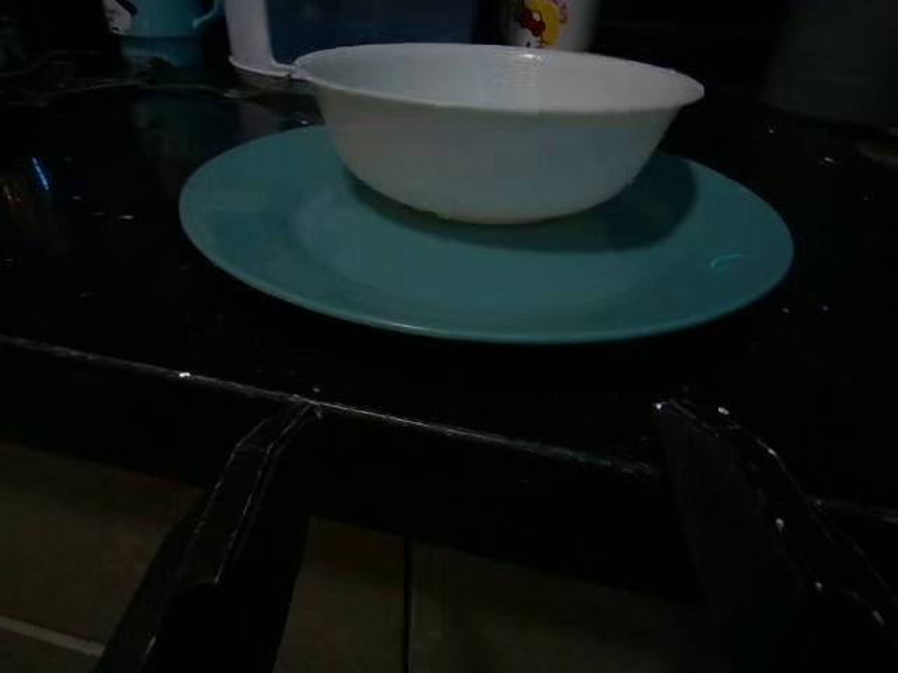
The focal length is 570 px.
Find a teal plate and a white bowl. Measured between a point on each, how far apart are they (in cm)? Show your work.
Teal plate: pixel (688, 246), depth: about 20.4 cm
White bowl: pixel (466, 132), depth: about 17.7 cm
Difference in the image plane: about 8.5 cm
Depth difference = 20.4 - 17.7 = 2.7 cm
Distance = sqrt(difference in the image plane^2 + depth difference^2) = sqrt(8.5^2 + 2.7^2) = 8.9 cm
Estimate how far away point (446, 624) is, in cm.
22.1
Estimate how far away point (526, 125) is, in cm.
17.2
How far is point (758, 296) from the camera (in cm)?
15.4
